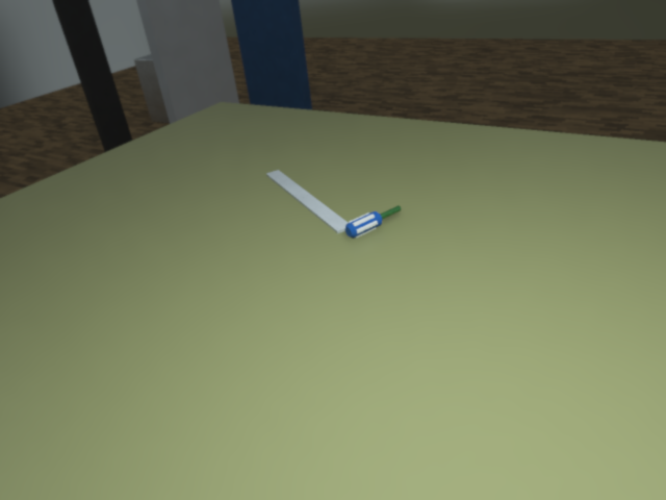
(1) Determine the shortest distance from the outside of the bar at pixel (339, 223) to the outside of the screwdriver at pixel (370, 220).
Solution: 0.008m
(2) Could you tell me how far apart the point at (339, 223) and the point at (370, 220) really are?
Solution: 0.041m
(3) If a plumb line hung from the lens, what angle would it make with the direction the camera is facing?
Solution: 58°
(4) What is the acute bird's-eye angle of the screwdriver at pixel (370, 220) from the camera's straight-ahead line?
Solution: 57°
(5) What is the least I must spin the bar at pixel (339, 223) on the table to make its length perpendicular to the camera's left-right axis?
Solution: 25°
